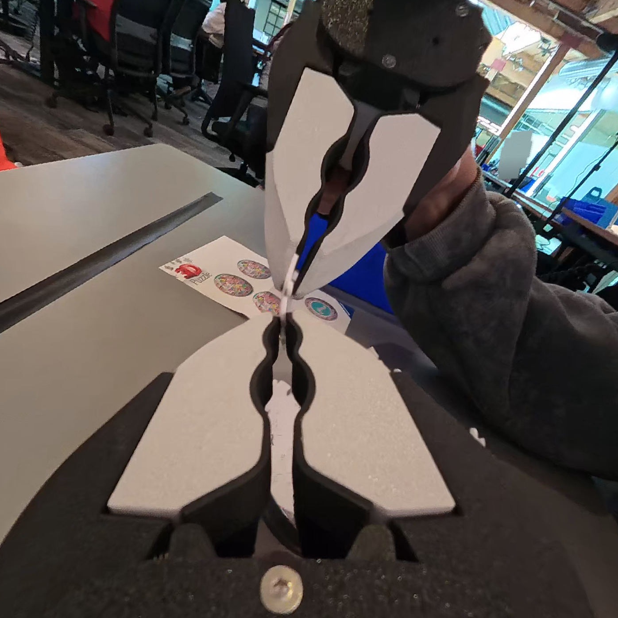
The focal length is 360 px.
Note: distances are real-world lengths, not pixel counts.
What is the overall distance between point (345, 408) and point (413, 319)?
0.30 m

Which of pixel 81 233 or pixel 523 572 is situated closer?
pixel 523 572

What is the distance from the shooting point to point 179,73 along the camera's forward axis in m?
3.27

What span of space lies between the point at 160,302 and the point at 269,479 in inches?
11.73

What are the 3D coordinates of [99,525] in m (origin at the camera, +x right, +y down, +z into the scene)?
(-0.035, 0.037, 0.055)

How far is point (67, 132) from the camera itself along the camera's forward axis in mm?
2255

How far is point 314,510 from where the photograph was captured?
0.07 metres

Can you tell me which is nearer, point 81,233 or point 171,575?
point 171,575

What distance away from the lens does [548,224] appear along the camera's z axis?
2803 mm

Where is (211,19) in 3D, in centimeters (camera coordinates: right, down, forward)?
(-95.3, -275.3, 367.5)

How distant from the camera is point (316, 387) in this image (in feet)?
0.29

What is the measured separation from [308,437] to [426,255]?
0.829ft

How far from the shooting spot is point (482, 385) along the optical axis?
37.5 cm

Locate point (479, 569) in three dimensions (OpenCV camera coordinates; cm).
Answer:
(2.6, 4.0, 5.3)

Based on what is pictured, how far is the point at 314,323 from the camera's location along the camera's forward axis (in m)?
0.12

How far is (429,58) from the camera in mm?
166

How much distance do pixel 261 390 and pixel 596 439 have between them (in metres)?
0.42

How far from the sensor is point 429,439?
0.248 feet

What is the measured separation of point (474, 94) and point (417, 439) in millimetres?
160

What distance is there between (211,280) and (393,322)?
0.26m
